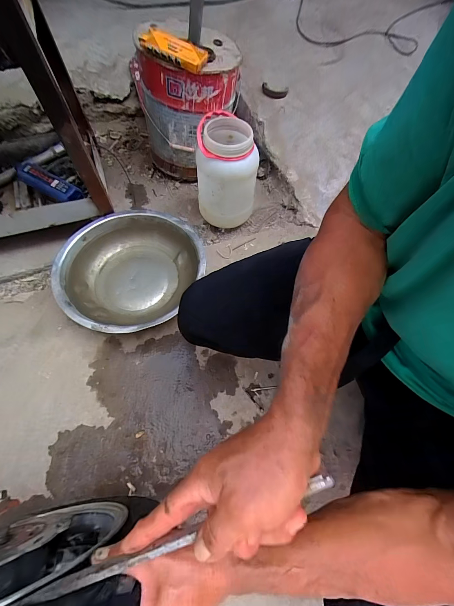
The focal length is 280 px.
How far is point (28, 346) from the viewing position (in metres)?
0.73

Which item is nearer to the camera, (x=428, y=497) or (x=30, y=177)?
(x=428, y=497)

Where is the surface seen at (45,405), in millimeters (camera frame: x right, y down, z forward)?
(-422, 238, 664)

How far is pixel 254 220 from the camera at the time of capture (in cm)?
95.5

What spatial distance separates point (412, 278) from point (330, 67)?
132.5 cm

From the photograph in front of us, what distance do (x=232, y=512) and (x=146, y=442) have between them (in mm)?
506

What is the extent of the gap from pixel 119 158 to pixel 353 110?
915mm

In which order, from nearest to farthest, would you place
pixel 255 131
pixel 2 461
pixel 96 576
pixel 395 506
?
pixel 96 576, pixel 395 506, pixel 2 461, pixel 255 131

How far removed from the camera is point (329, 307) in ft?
0.84

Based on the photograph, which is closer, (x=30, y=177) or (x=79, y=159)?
(x=79, y=159)

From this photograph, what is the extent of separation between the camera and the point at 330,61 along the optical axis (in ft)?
3.88

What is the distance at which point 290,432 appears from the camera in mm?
203

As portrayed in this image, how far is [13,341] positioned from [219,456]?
2.475ft

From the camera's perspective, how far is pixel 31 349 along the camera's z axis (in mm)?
725

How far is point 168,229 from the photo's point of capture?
0.80 metres

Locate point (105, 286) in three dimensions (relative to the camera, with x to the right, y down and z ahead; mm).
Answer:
(-330, -45, 771)

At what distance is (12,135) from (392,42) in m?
1.63

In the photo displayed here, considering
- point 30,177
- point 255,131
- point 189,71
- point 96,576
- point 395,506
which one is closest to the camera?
point 96,576

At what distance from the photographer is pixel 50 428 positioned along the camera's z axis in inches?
25.20

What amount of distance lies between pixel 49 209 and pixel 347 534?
88.4 centimetres

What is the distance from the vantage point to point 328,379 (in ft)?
0.76

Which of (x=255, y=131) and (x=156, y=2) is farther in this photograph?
(x=156, y=2)

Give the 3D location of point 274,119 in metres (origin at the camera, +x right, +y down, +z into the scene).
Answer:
(0.175, -0.673, 1.033)
